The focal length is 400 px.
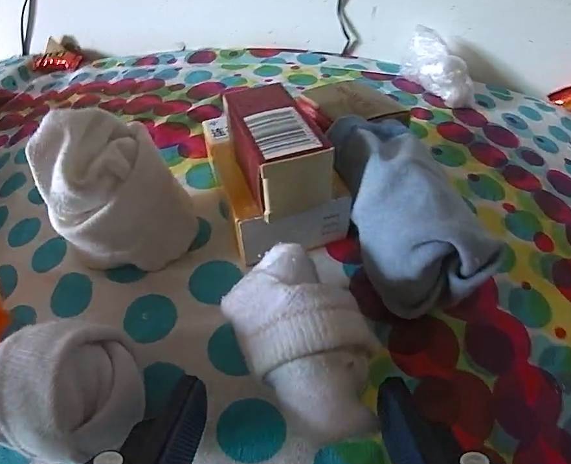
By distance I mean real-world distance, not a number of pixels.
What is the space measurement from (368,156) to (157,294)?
0.106 m

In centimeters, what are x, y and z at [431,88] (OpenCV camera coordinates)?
(11.1, -11.3, 27.9)

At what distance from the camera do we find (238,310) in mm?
121

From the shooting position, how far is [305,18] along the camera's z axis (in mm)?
327

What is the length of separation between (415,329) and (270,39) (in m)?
0.305

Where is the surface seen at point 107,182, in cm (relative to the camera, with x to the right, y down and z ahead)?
(-6.5, -1.9, 13.5)

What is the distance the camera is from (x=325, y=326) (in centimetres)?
10.7

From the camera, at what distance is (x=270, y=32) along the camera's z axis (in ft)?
1.127

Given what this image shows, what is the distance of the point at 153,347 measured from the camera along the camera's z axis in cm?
14.9

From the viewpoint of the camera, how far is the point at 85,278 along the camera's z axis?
0.569 ft

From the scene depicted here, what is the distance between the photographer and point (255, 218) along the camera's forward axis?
0.157 meters

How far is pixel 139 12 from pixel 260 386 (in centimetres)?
37.7

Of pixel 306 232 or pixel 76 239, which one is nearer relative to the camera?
pixel 76 239

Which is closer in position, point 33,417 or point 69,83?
point 33,417

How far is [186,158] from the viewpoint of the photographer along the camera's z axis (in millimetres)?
236

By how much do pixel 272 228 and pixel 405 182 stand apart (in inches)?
2.24

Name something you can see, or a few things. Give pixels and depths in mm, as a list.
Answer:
- white sock [303, 330]: 106 mm
- cream sock roll [109, 193]: 136 mm
- grey sock roll [57, 388]: 84 mm
- blue sock [416, 233]: 122 mm
